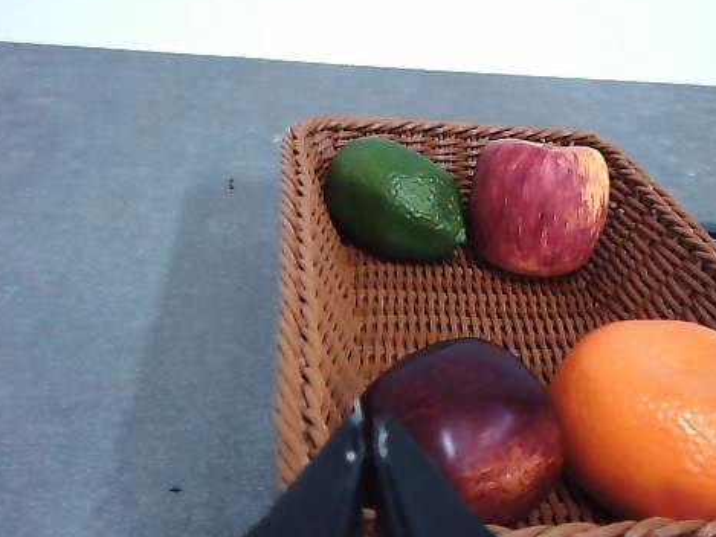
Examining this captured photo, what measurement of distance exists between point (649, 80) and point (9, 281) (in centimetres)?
66.3

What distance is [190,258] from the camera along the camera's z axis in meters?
0.38

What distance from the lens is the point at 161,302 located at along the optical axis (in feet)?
1.14

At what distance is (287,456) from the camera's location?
189 millimetres

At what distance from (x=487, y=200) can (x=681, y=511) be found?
17.9cm

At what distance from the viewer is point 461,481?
194 mm

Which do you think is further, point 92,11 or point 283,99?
point 92,11

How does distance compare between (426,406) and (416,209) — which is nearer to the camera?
(426,406)

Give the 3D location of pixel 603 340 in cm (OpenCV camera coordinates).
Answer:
(8.6, 2.5, 24.1)

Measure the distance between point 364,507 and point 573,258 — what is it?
10.29 inches

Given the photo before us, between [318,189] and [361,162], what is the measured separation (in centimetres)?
2.6

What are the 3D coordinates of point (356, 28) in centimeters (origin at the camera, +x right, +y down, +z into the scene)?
(-0.1, -23.8, 68.9)

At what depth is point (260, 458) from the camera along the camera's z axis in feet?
0.88

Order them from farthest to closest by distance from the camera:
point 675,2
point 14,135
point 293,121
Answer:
1. point 675,2
2. point 293,121
3. point 14,135

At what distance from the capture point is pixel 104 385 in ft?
0.97

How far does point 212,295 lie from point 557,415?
0.647 ft

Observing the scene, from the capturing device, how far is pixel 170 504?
0.25 m

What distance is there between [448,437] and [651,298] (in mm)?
176

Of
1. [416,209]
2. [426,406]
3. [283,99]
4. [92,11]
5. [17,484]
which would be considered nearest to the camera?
[426,406]

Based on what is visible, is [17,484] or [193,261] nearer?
[17,484]

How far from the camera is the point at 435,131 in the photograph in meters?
0.41

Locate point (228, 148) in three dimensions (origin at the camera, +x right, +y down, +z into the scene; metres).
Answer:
(-0.095, -0.088, 0.510)

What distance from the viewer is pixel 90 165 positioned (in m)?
0.47
